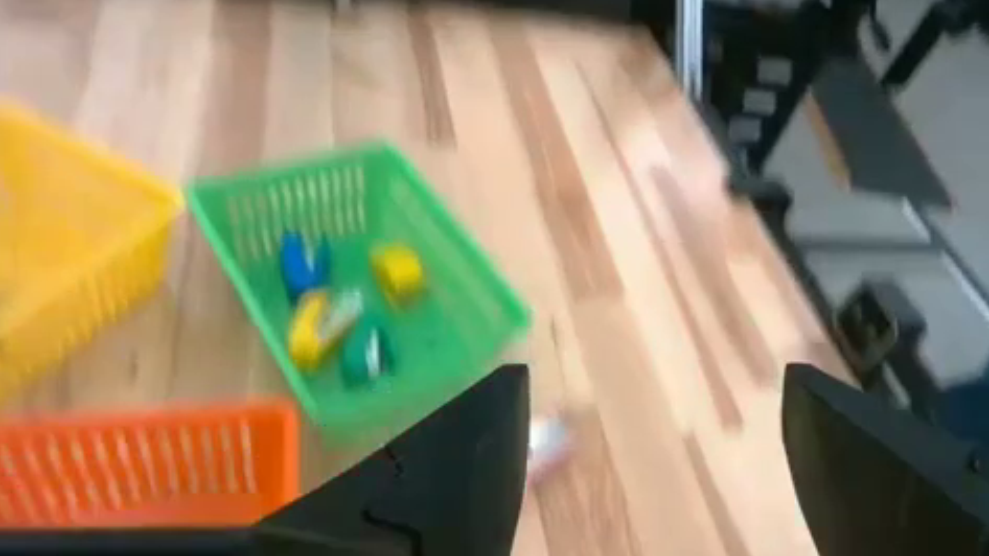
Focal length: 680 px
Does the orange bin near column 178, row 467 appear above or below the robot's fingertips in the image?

Below.

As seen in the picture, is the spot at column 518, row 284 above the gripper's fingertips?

Yes.

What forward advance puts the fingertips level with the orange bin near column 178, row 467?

About 0.130 meters.

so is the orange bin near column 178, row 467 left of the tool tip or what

Yes.

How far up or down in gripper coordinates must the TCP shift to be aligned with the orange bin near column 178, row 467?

0.110 meters down.

